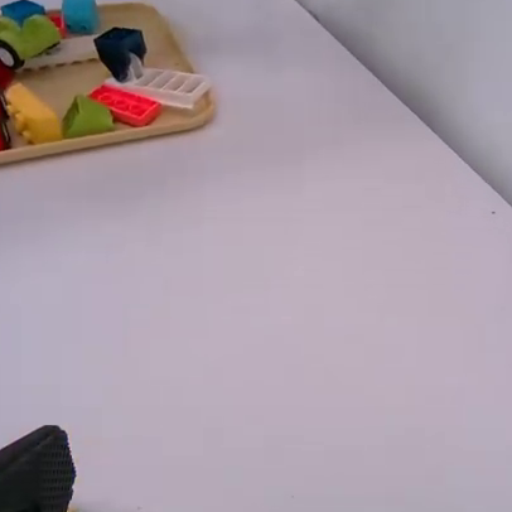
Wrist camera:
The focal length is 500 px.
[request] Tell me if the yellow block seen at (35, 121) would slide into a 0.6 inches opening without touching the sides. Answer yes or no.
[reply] no
